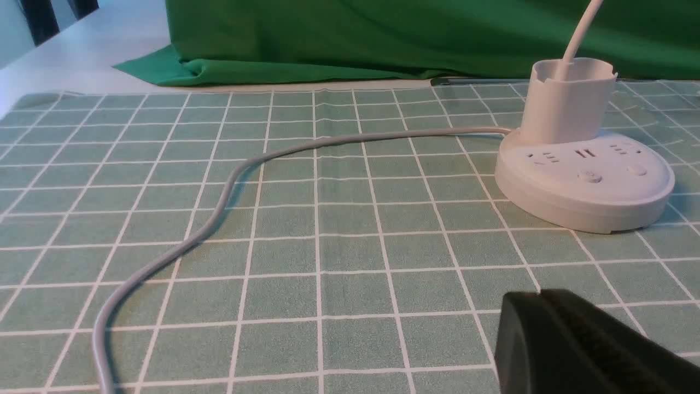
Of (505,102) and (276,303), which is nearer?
(276,303)

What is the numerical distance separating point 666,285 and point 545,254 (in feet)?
0.246

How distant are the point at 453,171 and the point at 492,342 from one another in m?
0.188

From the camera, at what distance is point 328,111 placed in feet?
1.772

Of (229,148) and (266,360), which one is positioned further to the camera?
(229,148)

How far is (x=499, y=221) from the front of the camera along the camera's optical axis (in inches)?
14.85

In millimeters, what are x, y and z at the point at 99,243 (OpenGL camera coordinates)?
(-181, -29, -357)

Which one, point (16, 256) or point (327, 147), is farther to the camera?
point (327, 147)

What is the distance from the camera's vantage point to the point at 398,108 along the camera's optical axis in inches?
21.53

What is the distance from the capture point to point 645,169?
38.2 cm

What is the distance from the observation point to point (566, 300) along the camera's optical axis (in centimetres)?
10.9

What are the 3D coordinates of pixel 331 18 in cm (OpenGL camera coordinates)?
(-2.5, 21.8, -58.6)

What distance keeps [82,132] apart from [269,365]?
13.94 inches

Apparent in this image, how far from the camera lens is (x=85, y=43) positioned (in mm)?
715

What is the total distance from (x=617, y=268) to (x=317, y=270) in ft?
0.664

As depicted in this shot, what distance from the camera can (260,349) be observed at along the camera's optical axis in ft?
0.922

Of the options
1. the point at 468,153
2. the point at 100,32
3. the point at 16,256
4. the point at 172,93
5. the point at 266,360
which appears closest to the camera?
the point at 266,360

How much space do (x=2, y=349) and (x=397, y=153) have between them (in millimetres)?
330

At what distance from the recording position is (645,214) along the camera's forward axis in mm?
360

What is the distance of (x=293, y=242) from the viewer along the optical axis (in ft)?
1.173

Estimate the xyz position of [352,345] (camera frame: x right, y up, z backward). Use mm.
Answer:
(0, -82, -283)

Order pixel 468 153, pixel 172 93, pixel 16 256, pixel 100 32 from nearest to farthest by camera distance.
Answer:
pixel 16 256 < pixel 468 153 < pixel 172 93 < pixel 100 32

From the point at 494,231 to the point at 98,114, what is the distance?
425 mm
